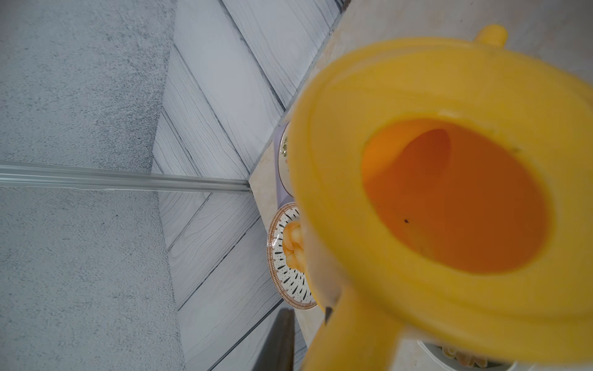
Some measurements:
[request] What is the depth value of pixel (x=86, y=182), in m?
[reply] 0.445 meters, roughly.
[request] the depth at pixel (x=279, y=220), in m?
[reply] It's roughly 0.476 meters from the lens.
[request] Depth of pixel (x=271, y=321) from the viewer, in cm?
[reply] 49.1 centimeters or so.
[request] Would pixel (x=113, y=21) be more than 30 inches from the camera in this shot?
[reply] no
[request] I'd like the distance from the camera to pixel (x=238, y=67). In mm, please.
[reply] 420 millimeters, roughly.
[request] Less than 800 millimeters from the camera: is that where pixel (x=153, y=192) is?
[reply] yes
